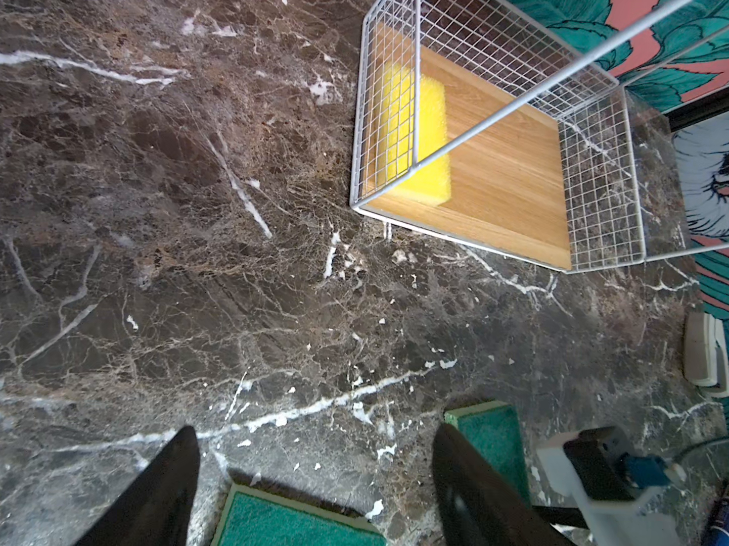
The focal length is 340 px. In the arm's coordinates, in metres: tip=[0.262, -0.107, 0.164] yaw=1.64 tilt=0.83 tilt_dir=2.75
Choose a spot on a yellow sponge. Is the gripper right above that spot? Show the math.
Yellow sponge: pixel (425, 188)
Where the gripper would land: (215, 384)
Gap right in the image ≈ 0.166 m
Gap up in the image ≈ 0.149 m
Image right, in the arm's axes = (cos(yaw), sin(yaw)) = (cos(1.64), sin(1.64)) = (-0.069, 0.998)
Image up, in the arm's axes = (-sin(yaw), cos(yaw)) = (-0.998, -0.069)
Move = gap right × image right + gap up × image up = 0.166 × (-0.069, 0.998) + 0.149 × (-0.998, -0.069) = (-0.160, 0.155) m
Goal = tip + move = (0.262, -0.107) + (-0.160, 0.155) = (0.102, 0.048) m
Distance to move = √((-0.160)² + 0.155²) = 0.223 m
Lined up (within 0.02 m)? 0.223 ≥ 0.02, so no
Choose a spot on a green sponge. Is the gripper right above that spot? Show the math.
Green sponge: pixel (270, 529)
Where the gripper would land: (215, 384)
Gap right in the image ≈ 0.034 m
Gap up in the image ≈ -0.078 m
Image right, in the arm's axes = (cos(yaw), sin(yaw)) = (cos(1.64), sin(1.64)) = (-0.069, 0.998)
Image up, in the arm's axes = (-sin(yaw), cos(yaw)) = (-0.998, -0.069)
Move = gap right × image right + gap up × image up = 0.034 × (-0.069, 0.998) + (-0.078) × (-0.998, -0.069) = (0.075, 0.039) m
Goal = tip + move = (0.262, -0.107) + (0.075, 0.039) = (0.337, -0.068) m
Distance to move = √(0.075² + 0.039²) = 0.085 m
Lined up (within 0.02 m)? 0.085 ≥ 0.02, so no
